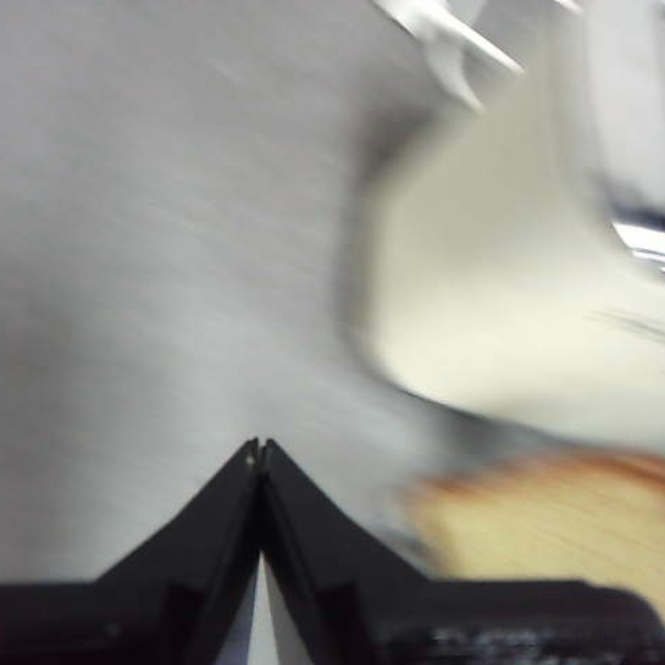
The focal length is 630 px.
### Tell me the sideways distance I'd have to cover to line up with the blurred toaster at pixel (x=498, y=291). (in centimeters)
Right by 9.9 centimeters.

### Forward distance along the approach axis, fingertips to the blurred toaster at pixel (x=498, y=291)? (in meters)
0.149 meters.

